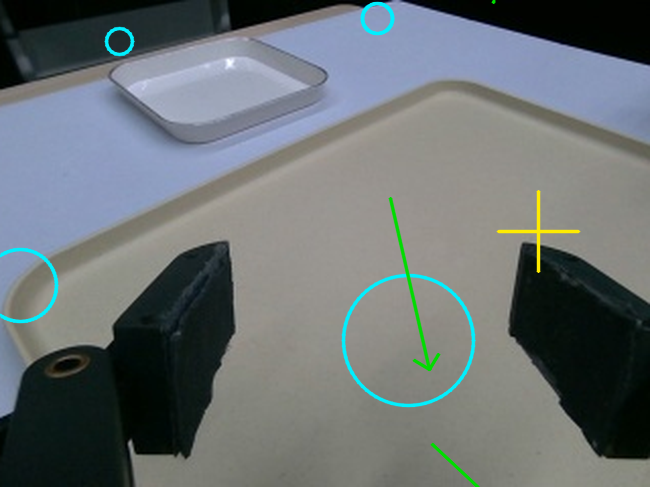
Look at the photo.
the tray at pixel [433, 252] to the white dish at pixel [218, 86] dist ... 28 cm
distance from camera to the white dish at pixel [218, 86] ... 42 cm
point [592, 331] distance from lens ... 7 cm
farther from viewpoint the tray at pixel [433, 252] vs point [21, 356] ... The tray at pixel [433, 252]
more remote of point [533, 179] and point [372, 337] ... Point [533, 179]
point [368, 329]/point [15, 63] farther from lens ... Point [15, 63]
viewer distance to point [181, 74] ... 44 cm
